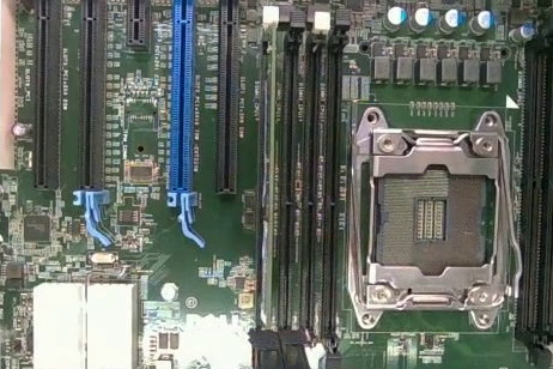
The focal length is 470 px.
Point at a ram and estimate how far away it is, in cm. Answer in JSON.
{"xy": [265, 168], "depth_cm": 21.8}
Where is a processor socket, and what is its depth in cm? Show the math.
Location: (429, 218)
Edge pixels: (433, 308), (435, 130)
Span in pixels = sqrt((435 - 433)**2 + (308 - 130)**2) = 178 px
True span ~ 8.3 cm
Distance from the camera = focal length * true span / span in pixels = 470 * 8.3 / 178 = 21.9 cm
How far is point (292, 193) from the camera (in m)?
0.219
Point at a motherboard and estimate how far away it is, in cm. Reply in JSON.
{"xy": [140, 278], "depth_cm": 22.0}
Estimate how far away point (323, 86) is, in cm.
21.9
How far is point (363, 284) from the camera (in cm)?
22.0
